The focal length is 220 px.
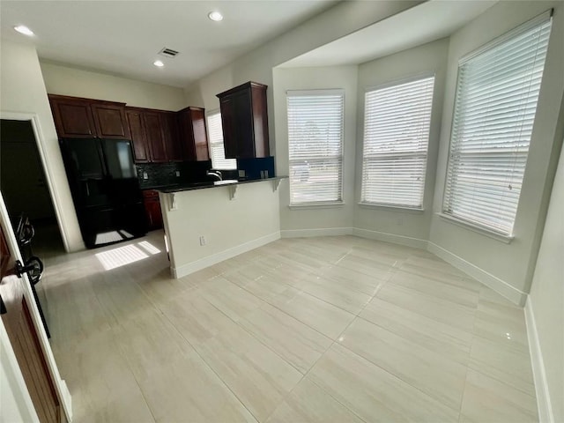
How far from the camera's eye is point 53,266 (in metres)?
3.14

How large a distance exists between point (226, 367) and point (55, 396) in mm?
865

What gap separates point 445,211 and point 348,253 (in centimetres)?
133

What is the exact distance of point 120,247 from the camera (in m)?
3.82

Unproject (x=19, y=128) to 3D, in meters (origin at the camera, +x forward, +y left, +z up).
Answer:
(5.39, 6.34, 2.01)

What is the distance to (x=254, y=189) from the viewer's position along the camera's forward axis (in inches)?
132

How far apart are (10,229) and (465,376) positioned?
2.63 m

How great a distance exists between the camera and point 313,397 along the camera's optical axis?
129 centimetres

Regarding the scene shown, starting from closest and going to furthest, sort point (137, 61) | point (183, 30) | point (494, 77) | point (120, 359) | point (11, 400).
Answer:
point (11, 400) → point (120, 359) → point (494, 77) → point (183, 30) → point (137, 61)

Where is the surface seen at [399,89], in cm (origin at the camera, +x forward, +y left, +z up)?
(302, -160, 166)

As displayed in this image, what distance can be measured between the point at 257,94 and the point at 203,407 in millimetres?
3516

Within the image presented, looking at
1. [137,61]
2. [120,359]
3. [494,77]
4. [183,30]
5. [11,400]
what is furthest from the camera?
[137,61]

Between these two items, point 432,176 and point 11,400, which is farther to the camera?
point 432,176

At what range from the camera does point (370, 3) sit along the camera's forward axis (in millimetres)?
2230

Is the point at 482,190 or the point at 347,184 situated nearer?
the point at 482,190

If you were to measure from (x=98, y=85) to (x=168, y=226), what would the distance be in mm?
3498

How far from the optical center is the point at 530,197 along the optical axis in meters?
1.88

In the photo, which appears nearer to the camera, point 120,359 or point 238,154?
point 120,359

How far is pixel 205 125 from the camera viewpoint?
4762mm

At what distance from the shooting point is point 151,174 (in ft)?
15.7

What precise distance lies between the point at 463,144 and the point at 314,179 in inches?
76.4

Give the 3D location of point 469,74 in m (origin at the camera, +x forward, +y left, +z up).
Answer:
(2.43, -2.05, 1.50)

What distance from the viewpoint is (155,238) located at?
13.6ft
